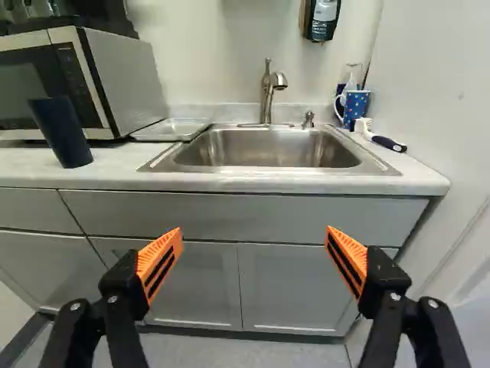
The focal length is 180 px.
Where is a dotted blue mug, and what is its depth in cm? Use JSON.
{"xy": [357, 105], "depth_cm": 68.8}
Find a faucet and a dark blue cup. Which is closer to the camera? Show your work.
Faucet: at (266, 91), depth ≈ 69.9 cm
Dark blue cup: at (63, 132), depth ≈ 41.1 cm
Comparison: 41.1 < 69.9
Closer: dark blue cup
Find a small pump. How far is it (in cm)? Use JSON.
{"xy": [307, 119], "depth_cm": 76.3}
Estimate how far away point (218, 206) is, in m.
0.42
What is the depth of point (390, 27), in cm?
58.1
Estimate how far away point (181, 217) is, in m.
0.44
